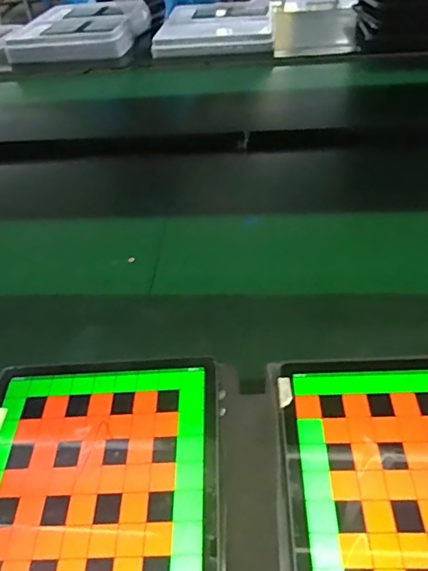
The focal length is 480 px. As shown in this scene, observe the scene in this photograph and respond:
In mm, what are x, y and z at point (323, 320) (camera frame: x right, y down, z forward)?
(99, 32, 435)

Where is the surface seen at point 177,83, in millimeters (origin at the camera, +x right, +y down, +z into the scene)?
(-83, -457, 1092)

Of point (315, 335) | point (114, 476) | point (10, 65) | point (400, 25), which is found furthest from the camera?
point (10, 65)

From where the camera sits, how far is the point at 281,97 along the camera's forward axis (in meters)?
1.235

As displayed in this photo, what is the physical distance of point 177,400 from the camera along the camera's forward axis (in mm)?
341

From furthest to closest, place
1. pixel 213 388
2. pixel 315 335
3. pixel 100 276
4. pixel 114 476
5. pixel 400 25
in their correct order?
pixel 400 25 → pixel 100 276 → pixel 315 335 → pixel 213 388 → pixel 114 476

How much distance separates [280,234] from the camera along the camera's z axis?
22.83 inches

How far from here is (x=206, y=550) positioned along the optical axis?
0.273 m

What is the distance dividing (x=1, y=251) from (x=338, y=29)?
1171 mm

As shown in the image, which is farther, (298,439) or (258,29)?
(258,29)

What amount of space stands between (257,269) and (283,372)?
0.233 m

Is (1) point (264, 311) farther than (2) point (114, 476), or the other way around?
(1) point (264, 311)

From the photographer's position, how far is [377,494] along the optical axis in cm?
28.7

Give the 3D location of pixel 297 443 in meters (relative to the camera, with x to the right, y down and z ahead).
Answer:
(0.054, 0.103, 0.314)

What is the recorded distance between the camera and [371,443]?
1.011ft

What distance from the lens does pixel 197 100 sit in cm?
126.0

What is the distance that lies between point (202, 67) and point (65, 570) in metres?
0.948

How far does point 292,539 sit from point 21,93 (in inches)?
41.19

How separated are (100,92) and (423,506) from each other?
1.052m

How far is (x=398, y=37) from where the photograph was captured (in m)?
0.875

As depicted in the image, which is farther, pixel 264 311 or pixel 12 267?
pixel 12 267

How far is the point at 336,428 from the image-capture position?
319 millimetres

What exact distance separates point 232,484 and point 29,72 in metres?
0.999
